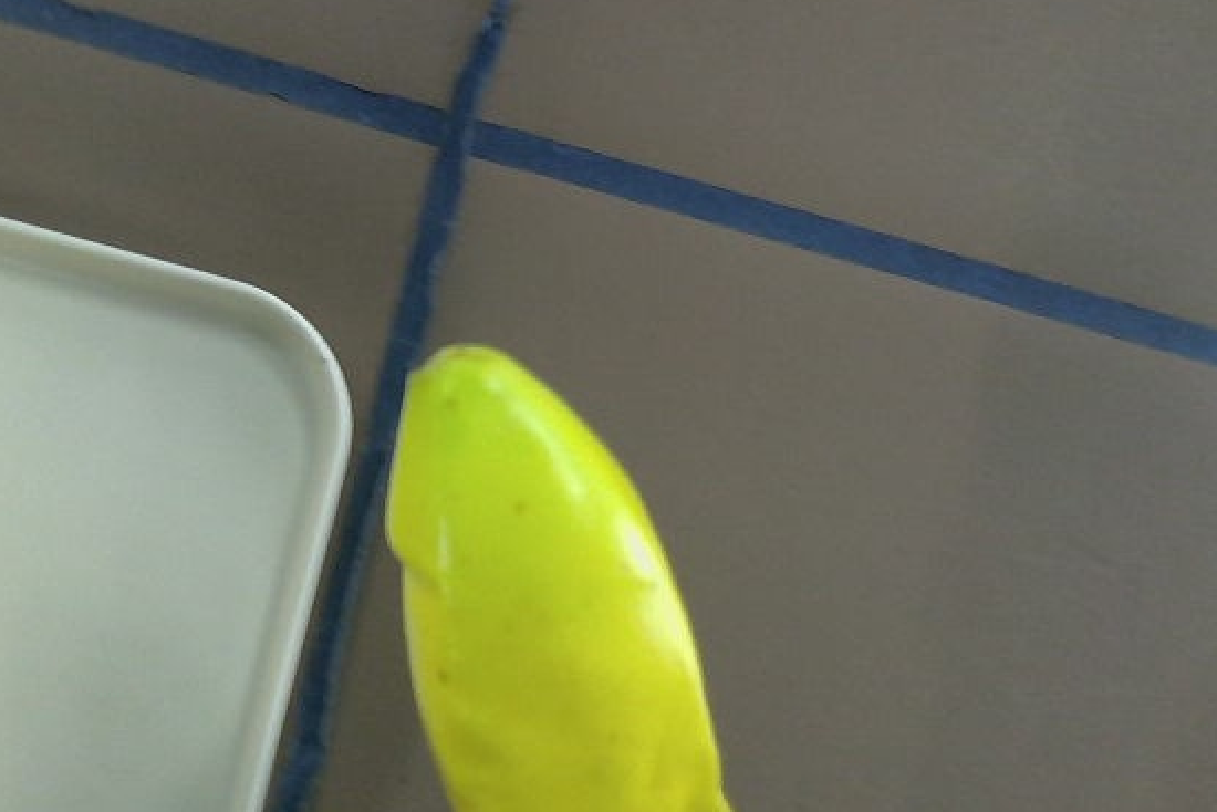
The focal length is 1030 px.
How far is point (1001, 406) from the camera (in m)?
0.27
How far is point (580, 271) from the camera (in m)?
0.27
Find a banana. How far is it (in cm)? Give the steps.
Location: (556, 667)
Opposite edges: (412, 671), (683, 606)
Apparent span = sqrt((683 - 412)**2 + (671 - 606)**2) = 279 px
Physical span ~ 4.4 cm
Distance from the camera = focal length * physical span / apparent span = 1030 * 4.4 / 279 = 16.2 cm
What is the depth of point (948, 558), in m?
0.27
